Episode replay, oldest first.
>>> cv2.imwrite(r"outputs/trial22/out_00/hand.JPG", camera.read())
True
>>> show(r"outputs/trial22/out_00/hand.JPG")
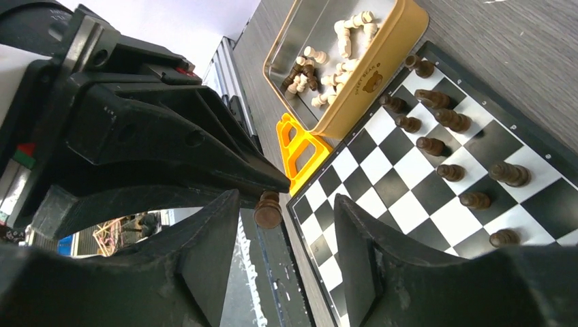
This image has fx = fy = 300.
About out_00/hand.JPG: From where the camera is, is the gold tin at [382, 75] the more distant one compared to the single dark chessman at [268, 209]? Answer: Yes.
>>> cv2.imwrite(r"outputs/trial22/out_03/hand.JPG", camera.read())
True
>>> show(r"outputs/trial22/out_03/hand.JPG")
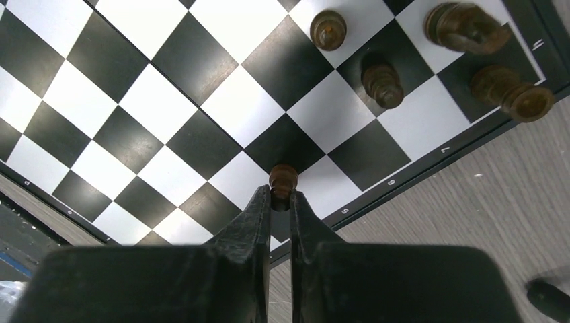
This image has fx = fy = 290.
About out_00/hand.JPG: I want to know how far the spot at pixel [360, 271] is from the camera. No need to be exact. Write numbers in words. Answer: Eight centimetres.
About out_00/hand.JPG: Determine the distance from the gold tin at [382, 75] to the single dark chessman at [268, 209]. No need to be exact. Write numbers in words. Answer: Twenty-four centimetres.
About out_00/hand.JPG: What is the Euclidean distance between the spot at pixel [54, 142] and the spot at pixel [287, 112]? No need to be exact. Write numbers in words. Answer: Forty-three centimetres.
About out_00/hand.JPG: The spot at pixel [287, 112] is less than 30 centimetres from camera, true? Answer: No.
